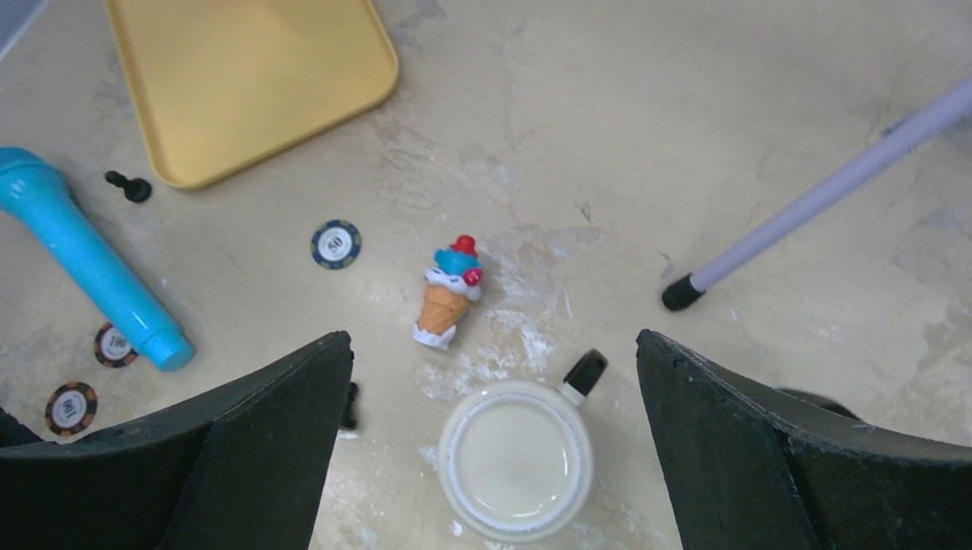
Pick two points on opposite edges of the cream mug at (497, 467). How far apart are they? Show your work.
Physical size ≈ 7.9 cm
Edges: (442, 486), (589, 437)
Apparent size = sqrt((589 - 442)^2 + (486 - 437)^2) = 155 px
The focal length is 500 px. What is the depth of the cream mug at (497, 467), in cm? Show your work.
Distance = focal length * physical size / apparent size = 500 * 7.9 / 155 = 25.5 cm
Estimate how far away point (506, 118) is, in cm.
39.4
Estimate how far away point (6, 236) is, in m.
0.416
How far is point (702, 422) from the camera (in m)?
0.105
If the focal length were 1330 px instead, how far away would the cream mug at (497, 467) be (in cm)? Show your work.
Distance = focal length * physical size / apparent size = 1330 * 7.9 / 155 = 67.8 cm
